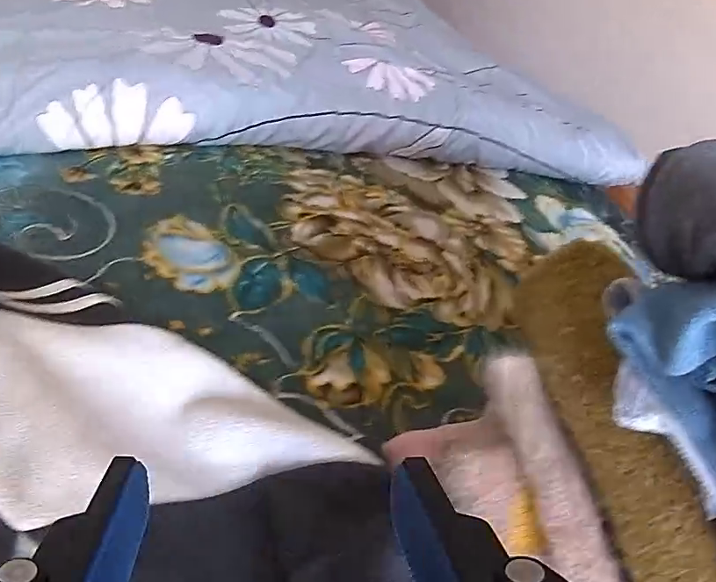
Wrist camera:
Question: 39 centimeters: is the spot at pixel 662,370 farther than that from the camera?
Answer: Nope.

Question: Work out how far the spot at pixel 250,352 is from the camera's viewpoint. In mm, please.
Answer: 349

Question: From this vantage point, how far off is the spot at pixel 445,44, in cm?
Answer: 98.9

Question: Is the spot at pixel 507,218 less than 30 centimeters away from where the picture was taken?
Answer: Nope.

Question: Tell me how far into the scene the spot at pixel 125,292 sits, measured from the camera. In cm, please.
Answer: 34.9

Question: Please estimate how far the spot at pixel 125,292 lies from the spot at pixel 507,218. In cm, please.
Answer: 45.0

